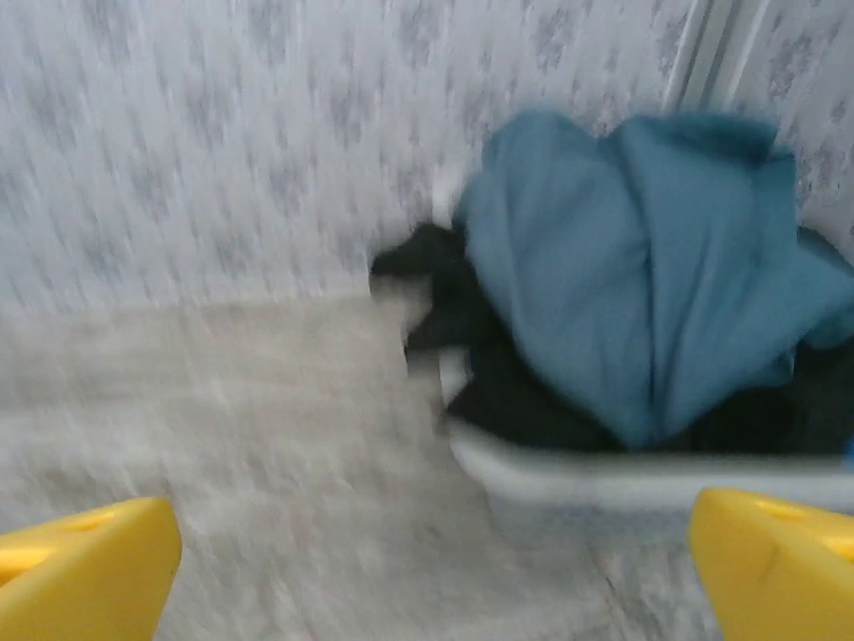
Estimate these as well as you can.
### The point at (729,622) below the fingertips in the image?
yep

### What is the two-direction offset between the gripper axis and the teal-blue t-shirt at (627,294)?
3.8 inches to the right; 1.0 inches down

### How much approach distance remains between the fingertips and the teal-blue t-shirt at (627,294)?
roughly 6.5 inches

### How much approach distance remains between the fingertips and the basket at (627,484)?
roughly 3.8 inches

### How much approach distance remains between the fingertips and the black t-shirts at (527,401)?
roughly 5.6 inches

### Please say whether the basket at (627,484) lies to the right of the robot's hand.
yep

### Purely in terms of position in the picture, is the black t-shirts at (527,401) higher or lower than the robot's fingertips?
higher

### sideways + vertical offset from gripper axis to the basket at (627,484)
3.3 inches to the right; 3.2 inches down

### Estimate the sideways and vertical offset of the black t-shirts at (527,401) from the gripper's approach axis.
1.9 inches to the right; 2.8 inches down

